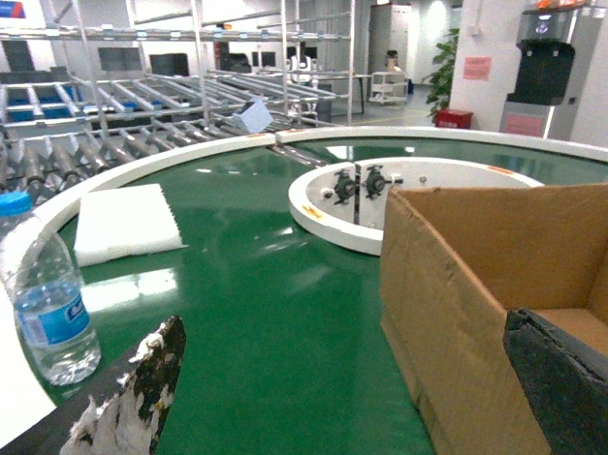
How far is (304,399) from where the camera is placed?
0.418 metres

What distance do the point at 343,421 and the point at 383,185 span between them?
0.830 meters

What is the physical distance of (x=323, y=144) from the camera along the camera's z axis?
4.921 ft

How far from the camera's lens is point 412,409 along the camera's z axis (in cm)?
39.9

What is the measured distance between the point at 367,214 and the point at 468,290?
838 millimetres

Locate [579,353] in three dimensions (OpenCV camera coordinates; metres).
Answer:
(0.059, 0.027, 0.081)

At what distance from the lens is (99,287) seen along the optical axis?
2.072 ft

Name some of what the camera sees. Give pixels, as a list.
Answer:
- white inner hub (385, 192)
- steel roller-rail shelf (142, 93)
- water bottle (44, 288)

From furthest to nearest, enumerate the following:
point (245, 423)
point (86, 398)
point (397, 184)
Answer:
point (397, 184)
point (245, 423)
point (86, 398)

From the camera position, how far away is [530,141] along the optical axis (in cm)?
144.2

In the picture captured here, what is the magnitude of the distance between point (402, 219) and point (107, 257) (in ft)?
1.793

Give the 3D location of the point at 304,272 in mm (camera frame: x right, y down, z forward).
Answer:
(2, 76, 658)

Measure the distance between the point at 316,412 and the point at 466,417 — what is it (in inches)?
6.80

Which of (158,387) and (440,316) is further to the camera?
(440,316)

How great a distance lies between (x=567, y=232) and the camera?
1.608 ft

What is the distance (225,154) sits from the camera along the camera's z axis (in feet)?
4.550

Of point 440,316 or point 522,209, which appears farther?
point 522,209

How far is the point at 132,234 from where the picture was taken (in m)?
0.728
